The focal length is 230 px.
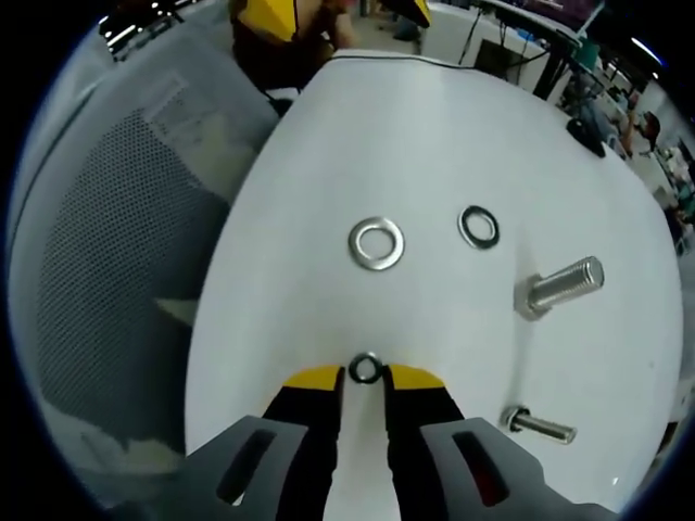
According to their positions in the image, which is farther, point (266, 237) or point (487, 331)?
point (266, 237)

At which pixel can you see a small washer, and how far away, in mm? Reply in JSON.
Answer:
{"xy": [366, 370], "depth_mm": 123}

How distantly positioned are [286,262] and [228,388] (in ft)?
0.312

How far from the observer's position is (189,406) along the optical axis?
0.113m

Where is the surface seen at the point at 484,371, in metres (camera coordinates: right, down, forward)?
(0.082, 0.067, 0.119)

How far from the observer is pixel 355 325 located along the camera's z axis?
13.3 cm

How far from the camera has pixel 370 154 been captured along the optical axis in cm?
17.6

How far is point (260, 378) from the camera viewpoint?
4.82 inches

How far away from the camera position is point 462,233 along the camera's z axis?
14.9 cm

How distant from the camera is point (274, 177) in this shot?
0.171 meters

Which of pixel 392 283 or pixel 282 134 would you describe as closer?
pixel 392 283

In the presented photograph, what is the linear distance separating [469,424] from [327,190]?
0.164m

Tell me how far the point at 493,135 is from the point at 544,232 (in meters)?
0.121

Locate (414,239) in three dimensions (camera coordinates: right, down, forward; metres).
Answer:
(0.039, -0.018, 0.149)

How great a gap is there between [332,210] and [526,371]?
0.181 metres

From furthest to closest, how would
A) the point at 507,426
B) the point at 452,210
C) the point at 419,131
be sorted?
the point at 419,131 > the point at 452,210 > the point at 507,426

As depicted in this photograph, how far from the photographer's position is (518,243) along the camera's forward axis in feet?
0.481

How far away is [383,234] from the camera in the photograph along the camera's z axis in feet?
0.495
